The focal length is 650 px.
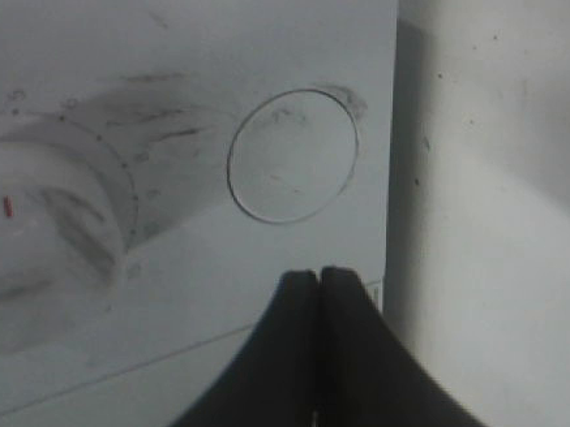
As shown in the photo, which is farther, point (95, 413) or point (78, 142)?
point (95, 413)

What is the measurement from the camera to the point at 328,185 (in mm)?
166

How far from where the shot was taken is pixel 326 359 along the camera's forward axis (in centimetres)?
9.8

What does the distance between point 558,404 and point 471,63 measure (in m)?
0.087

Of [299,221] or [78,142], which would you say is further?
[299,221]

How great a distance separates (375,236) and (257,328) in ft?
0.299

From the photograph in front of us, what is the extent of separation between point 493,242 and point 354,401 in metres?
0.104

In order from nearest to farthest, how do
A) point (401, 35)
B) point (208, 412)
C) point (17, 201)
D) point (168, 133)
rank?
point (208, 412) → point (17, 201) → point (168, 133) → point (401, 35)

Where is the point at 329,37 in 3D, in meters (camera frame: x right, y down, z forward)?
(0.010, -0.041, 0.148)

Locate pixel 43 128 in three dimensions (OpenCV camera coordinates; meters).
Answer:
(-0.047, -0.017, 0.129)

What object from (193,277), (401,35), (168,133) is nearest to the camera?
(168,133)

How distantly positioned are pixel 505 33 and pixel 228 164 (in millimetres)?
71

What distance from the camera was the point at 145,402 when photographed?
0.568 ft

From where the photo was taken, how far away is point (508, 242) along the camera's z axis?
165 mm

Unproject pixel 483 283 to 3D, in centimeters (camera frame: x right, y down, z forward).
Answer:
(5.4, 1.9, 17.8)

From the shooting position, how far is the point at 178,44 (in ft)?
0.437

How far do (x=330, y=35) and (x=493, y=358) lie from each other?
100 mm

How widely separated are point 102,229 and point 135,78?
3.1cm

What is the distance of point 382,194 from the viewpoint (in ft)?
0.578

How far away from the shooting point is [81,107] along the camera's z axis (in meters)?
0.130

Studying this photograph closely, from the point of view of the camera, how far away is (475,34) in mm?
156

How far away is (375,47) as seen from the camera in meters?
0.155

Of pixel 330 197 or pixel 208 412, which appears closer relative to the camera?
pixel 208 412
